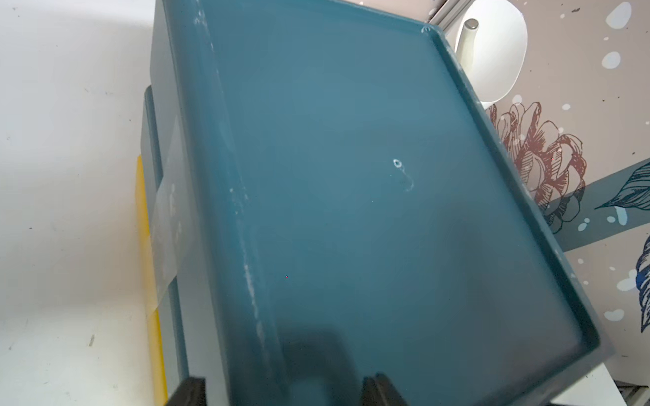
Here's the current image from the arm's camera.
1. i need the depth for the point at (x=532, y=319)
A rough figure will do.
17 centimeters
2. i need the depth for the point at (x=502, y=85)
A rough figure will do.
53 centimeters
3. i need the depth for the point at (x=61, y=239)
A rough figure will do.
26 centimeters
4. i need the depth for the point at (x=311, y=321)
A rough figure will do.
10 centimeters
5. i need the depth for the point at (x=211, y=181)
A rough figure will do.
10 centimeters
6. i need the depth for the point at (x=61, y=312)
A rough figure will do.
24 centimeters
